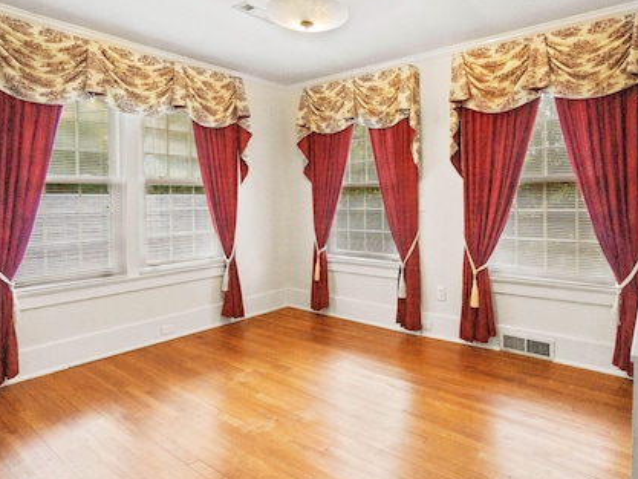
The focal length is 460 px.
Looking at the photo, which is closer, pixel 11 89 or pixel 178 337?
pixel 11 89

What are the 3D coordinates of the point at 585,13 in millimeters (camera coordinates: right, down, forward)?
(1915, -1628, 3115)

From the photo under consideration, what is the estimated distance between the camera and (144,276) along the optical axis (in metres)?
4.08

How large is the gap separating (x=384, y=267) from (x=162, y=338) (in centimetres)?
213

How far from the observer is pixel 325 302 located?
16.1 ft

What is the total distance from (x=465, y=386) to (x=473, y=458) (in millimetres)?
821

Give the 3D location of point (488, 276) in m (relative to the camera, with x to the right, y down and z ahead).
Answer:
(1.40, 0.29, 3.73)

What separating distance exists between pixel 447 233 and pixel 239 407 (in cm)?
223

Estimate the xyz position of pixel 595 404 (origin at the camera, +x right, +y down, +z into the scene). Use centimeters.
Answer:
(171, 101, 282)

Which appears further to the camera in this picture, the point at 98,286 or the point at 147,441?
the point at 98,286

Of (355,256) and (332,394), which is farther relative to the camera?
(355,256)

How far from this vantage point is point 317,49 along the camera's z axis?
3.92m

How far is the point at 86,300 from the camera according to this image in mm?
3737

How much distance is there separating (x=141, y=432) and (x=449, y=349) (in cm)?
236

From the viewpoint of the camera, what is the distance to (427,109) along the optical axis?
4.03 meters

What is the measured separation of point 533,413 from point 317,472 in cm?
136

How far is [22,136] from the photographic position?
3247 mm

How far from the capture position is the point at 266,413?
9.41 feet

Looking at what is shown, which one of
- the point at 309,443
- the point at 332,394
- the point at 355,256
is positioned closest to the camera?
the point at 309,443

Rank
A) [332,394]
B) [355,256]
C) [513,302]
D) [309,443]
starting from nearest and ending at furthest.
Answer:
[309,443]
[332,394]
[513,302]
[355,256]

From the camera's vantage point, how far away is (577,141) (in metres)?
3.20

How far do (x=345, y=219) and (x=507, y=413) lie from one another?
2613mm

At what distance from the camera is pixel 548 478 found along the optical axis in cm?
219
